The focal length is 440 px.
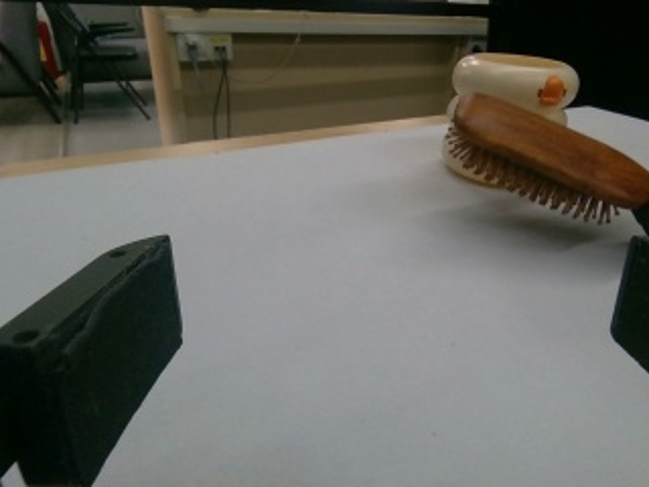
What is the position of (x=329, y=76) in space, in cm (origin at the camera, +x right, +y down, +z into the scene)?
(2.1, -63.3, 166.6)

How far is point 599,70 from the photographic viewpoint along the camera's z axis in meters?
1.15

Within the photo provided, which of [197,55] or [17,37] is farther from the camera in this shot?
[17,37]

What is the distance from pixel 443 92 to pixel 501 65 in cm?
167.5

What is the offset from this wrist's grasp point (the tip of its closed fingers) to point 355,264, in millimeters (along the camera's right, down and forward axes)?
(3, 11, 157)

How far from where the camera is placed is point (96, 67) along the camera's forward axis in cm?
322.5

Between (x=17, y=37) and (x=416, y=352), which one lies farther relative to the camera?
(x=17, y=37)

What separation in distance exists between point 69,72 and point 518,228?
386.7 cm

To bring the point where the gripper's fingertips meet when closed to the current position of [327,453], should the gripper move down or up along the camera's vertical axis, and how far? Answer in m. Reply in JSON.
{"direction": "down", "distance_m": 0.074}

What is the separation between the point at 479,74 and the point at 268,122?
1.39 meters

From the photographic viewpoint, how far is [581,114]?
24.70 inches

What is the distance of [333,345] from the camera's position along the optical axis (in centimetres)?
20.6

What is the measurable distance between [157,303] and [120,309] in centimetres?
1.2

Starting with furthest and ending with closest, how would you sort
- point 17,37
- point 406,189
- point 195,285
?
1. point 17,37
2. point 406,189
3. point 195,285

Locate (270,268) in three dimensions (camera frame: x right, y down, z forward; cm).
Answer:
(-3.1, 1.5, 26.2)

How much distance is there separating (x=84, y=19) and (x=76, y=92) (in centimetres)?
50.3

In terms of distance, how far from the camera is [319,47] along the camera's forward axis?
62.95 inches

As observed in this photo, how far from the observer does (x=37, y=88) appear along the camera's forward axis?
9.381 ft

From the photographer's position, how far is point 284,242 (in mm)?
289

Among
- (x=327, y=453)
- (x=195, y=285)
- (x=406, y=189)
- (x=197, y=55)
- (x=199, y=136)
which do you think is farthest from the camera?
(x=199, y=136)

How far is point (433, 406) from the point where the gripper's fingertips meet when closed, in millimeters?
97

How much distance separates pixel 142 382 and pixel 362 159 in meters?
0.38

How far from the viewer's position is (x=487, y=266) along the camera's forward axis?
0.884 feet

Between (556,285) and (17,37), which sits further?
(17,37)

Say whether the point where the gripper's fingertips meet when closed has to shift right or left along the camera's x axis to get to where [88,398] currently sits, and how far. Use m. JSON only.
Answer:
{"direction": "left", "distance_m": 0.050}

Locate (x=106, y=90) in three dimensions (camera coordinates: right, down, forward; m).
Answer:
(-1.769, -1.247, 3.669)

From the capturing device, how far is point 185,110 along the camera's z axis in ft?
5.01
